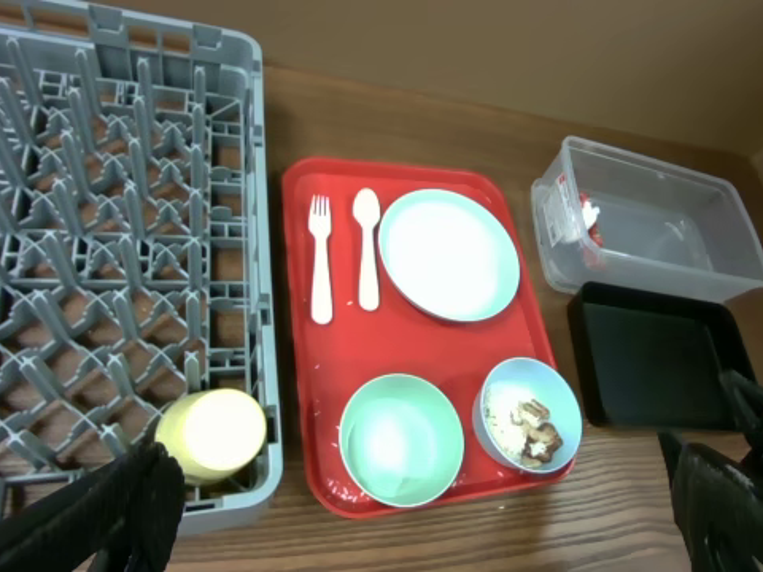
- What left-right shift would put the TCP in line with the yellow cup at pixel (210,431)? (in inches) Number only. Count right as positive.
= -6.0
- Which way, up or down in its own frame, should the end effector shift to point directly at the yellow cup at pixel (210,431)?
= down
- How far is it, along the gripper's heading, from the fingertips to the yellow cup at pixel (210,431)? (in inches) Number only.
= 8.1
